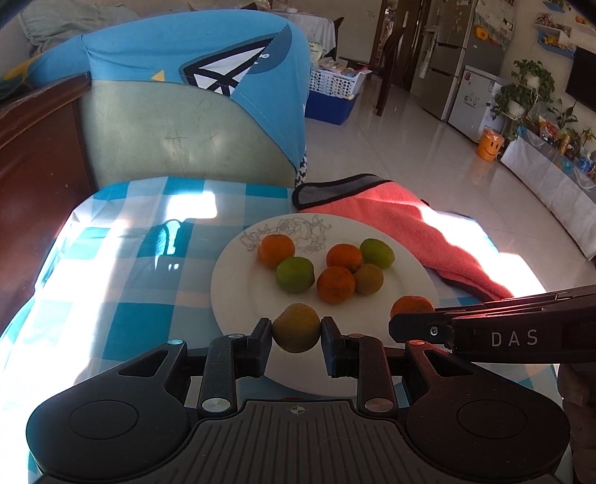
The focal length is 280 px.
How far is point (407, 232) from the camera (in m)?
0.307
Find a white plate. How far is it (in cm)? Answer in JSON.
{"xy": [247, 293], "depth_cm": 23.0}
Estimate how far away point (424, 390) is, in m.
0.066
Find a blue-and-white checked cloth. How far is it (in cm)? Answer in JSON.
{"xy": [123, 285], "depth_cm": 22.4}
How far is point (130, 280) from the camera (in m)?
0.229
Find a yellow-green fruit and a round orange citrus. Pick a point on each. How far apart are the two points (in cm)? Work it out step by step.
Yellow-green fruit: at (297, 328), depth ≈ 13.8 cm
Round orange citrus: at (276, 247), depth ≈ 24.5 cm
Gap in the image plane ≈ 4.8 cm
Depth gap = 24.5 - 13.8 = 10.7 cm
Distance = √(gap in the image plane² + depth gap²) = √(4.8² + 10.7²) = 11.7 cm
